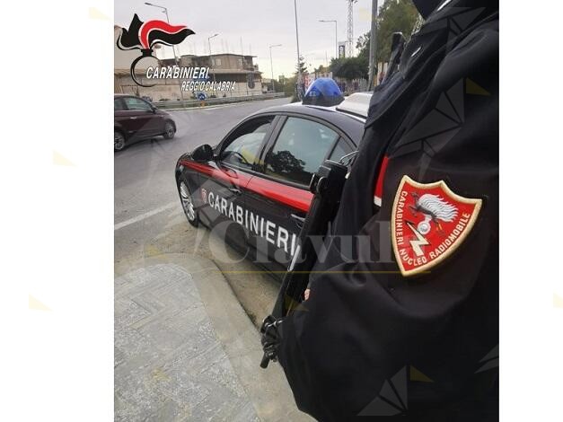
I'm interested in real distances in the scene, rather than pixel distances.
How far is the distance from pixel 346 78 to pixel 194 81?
9466 mm

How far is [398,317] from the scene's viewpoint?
0.55 metres

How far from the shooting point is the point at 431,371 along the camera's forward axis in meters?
0.57

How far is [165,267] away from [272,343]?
2117mm

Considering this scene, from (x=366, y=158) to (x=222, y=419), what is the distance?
4.90 feet

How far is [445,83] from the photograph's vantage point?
53 cm

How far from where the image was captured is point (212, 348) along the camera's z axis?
207cm

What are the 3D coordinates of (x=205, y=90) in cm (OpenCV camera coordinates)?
(-270, -429, 1208)

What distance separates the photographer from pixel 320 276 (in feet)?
2.31

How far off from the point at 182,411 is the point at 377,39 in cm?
737

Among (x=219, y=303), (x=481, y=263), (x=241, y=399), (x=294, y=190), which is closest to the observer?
(x=481, y=263)

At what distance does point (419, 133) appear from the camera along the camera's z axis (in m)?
0.56

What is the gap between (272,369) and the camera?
6.16ft

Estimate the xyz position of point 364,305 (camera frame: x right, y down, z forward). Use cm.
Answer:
(15, 17, 61)

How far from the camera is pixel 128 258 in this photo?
10.6 feet

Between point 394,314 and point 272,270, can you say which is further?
point 272,270

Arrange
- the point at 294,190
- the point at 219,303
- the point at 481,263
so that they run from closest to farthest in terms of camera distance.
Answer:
the point at 481,263
the point at 294,190
the point at 219,303

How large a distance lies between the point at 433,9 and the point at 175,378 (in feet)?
6.55

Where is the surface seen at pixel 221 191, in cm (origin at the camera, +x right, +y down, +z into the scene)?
(-51, -17, 290)

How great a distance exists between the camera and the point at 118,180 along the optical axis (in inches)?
234

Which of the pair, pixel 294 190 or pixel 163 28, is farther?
pixel 163 28

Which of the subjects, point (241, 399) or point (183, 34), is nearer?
point (241, 399)

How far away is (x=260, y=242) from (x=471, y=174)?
2087 mm
